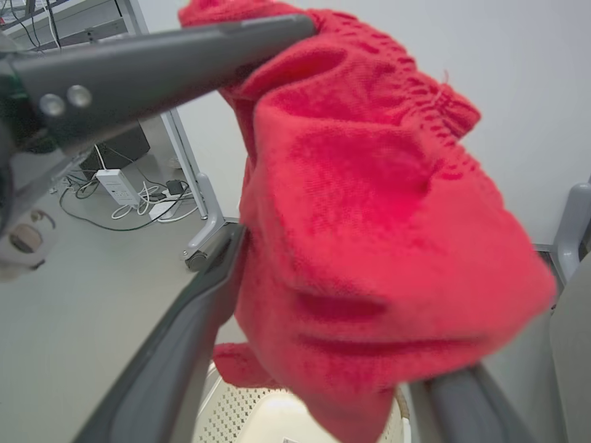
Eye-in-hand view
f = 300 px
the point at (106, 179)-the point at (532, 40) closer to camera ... the point at (532, 40)
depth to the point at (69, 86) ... 6.7cm
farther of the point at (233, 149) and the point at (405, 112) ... the point at (233, 149)
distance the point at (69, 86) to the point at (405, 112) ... 8.2cm
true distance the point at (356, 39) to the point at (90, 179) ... 201.7cm
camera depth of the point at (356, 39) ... 8.1cm
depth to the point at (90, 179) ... 171.4cm
